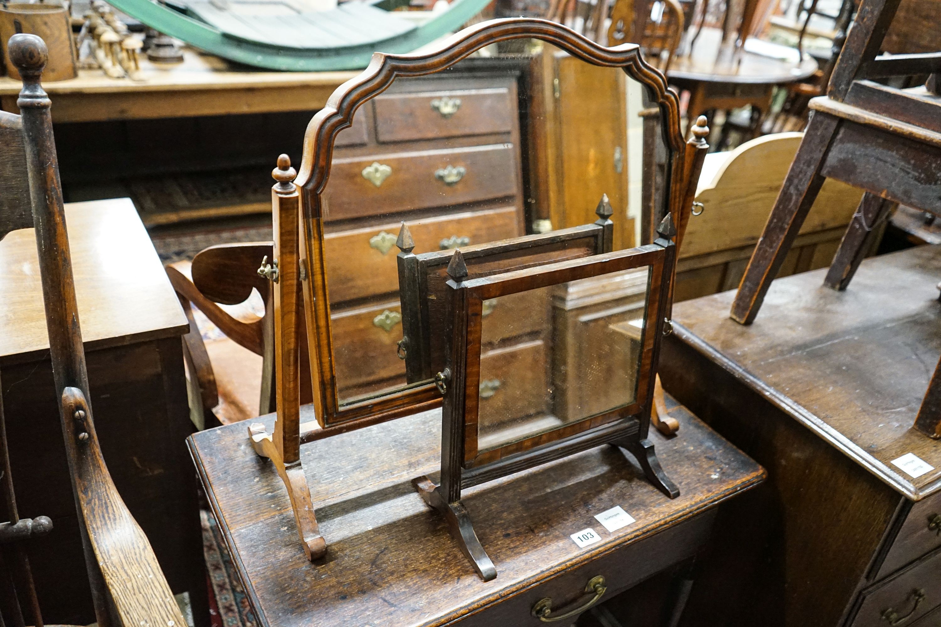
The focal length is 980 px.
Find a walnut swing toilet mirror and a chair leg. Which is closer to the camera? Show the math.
Walnut swing toilet mirror: at (445, 196), depth: about 126.5 cm
Chair leg: at (785, 217), depth: about 165.4 cm
Compare the depths: 126.5 < 165.4
Closer to the camera: walnut swing toilet mirror
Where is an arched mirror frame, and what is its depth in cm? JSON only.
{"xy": [343, 119], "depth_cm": 112.8}
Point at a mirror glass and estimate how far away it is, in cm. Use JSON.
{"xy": [475, 183], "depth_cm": 127.3}
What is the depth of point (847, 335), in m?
1.764
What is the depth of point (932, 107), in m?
1.424
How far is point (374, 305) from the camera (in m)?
1.245
